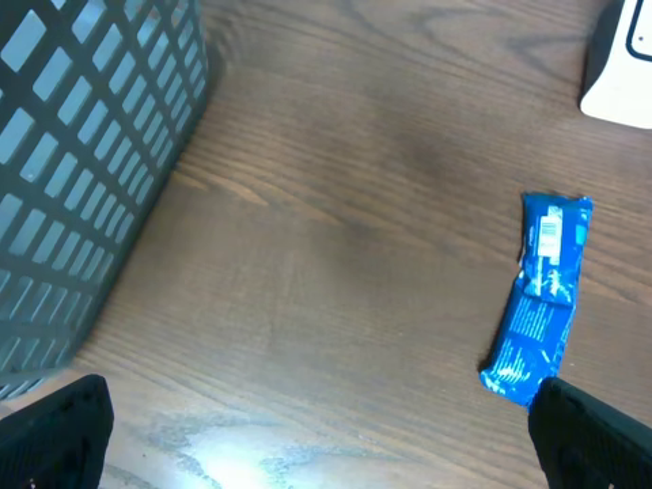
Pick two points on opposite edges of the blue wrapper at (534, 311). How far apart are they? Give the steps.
Actual span ≈ 19.0 cm
Opposite edges: (513, 401), (563, 197)
Apparent span = sqrt((563 - 513)^2 + (401 - 197)^2) = 210 px
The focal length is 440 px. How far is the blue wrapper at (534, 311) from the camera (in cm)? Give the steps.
Depth = focal length * actual span / apparent span = 440 * 19.0 / 210 = 39.8 cm
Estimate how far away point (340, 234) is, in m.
0.415
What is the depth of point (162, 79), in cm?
31.9
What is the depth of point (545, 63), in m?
0.466
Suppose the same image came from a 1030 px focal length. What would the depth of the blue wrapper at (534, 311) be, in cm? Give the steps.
Depth = focal length * actual span / apparent span = 1030 * 19.0 / 210 = 93.2 cm
